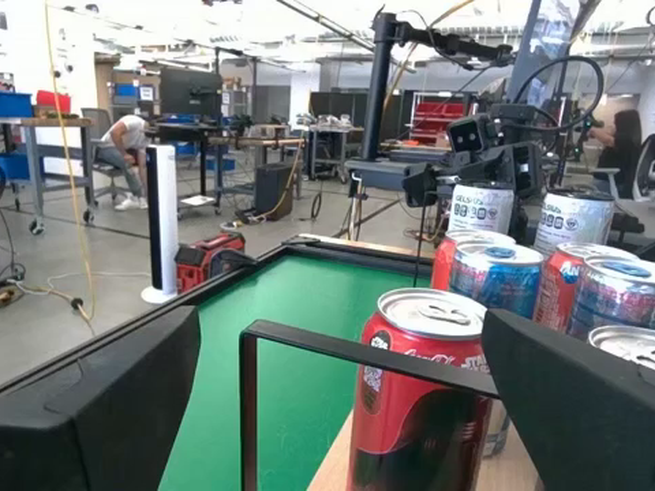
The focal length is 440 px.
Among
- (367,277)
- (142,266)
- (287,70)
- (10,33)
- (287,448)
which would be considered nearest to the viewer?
(287,448)

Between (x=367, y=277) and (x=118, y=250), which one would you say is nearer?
(x=367, y=277)

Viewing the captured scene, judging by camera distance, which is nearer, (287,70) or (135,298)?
(135,298)

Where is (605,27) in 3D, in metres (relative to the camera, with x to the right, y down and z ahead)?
(2.546, -2.002, 4.195)

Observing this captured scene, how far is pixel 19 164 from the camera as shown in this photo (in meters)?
3.613

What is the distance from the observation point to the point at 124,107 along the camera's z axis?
4.501 m

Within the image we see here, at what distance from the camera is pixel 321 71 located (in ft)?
15.743

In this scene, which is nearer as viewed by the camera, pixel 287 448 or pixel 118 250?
pixel 287 448

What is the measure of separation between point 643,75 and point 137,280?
4.714m

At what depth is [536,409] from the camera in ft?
0.294

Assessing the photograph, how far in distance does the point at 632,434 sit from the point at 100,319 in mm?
2320

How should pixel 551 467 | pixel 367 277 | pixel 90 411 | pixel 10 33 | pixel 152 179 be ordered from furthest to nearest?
pixel 10 33 → pixel 152 179 → pixel 367 277 → pixel 551 467 → pixel 90 411

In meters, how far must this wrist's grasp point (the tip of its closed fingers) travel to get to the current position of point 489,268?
0.173

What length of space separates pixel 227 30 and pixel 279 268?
4.613m

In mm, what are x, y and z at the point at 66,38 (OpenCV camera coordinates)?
(-2540, -2007, 4126)

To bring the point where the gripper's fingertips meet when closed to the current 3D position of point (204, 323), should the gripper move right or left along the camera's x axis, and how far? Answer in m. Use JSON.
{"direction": "left", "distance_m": 0.164}

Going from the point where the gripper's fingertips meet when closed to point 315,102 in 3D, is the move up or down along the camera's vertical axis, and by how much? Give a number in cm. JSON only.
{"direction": "up", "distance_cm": 153.0}

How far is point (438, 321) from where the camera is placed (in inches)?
7.75

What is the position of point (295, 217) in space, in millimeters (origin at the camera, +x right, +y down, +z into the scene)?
(-310, -261, 4151)

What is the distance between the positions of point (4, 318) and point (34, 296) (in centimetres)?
26.2

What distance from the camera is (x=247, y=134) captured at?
446.4 centimetres

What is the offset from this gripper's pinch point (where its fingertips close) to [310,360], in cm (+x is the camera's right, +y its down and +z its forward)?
(-2.3, 10.7, 37.4)

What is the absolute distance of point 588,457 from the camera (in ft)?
0.251

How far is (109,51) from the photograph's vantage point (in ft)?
15.158

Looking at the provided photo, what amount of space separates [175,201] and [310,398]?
2.050 meters

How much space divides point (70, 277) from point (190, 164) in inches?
94.59

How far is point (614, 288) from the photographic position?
0.231 metres
